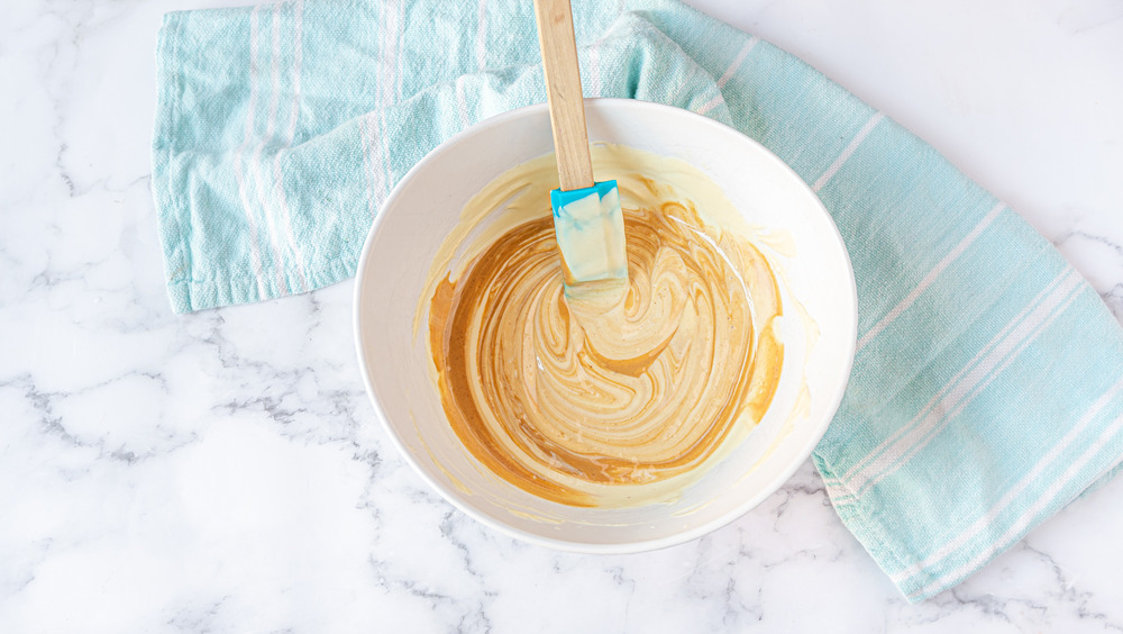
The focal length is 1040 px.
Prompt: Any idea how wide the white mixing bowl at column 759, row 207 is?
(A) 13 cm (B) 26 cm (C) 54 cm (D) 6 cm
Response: B

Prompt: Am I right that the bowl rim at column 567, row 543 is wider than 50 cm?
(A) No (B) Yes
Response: A

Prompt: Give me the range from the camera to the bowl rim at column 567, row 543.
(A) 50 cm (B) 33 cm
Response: A

